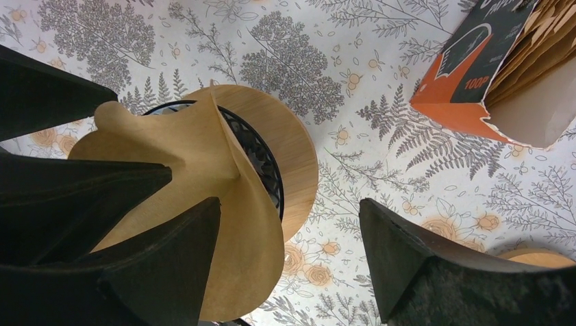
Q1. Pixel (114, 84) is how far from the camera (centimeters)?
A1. 35.9 centimeters

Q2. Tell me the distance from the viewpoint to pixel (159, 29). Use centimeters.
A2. 33.9 centimeters

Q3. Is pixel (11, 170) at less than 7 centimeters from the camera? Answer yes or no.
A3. No

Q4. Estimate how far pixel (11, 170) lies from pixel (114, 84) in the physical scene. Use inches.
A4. 12.4 inches

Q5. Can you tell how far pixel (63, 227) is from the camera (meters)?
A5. 0.111 meters

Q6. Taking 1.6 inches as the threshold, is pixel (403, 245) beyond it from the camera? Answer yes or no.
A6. Yes

